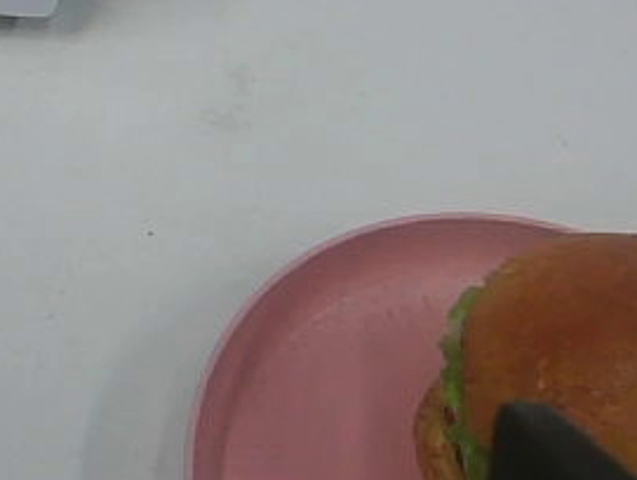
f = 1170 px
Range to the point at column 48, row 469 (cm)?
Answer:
Estimated at 38.6 centimeters.
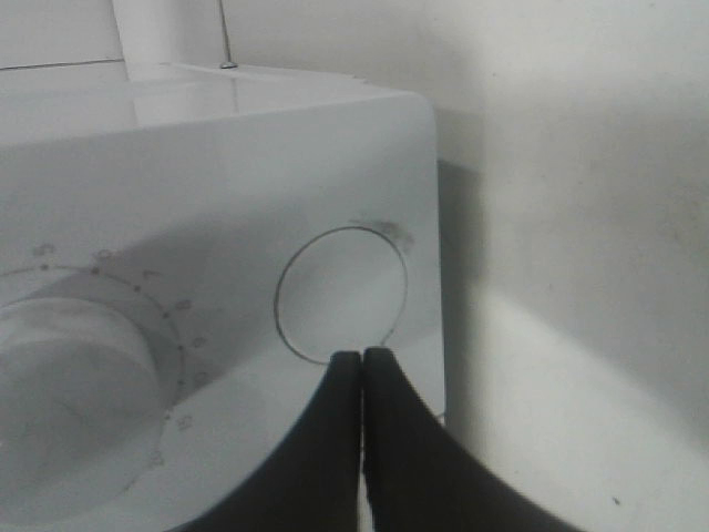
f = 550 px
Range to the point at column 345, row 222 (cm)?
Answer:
Estimated at 12.4 centimeters.
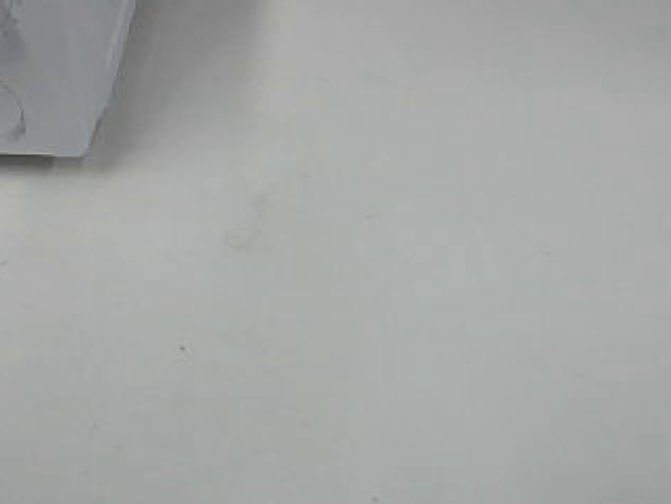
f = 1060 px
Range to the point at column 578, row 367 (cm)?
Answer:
Estimated at 45.3 centimeters.
